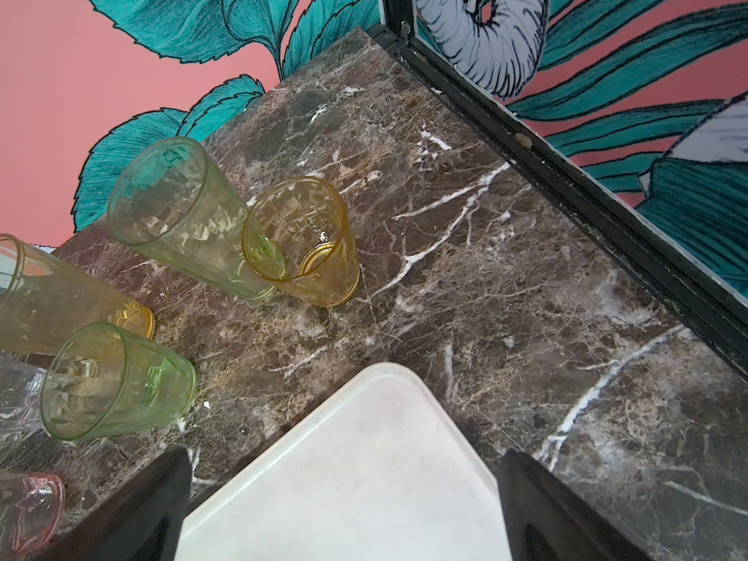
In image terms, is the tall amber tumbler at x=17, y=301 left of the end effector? yes
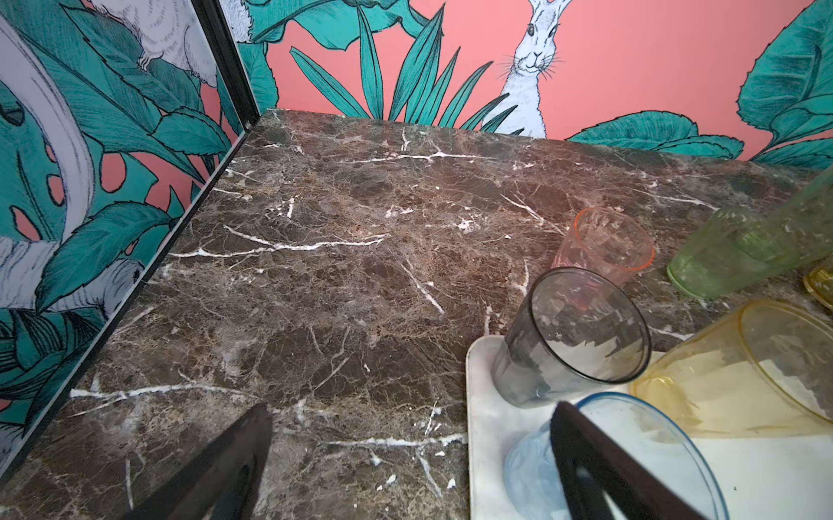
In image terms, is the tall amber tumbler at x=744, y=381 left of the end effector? no
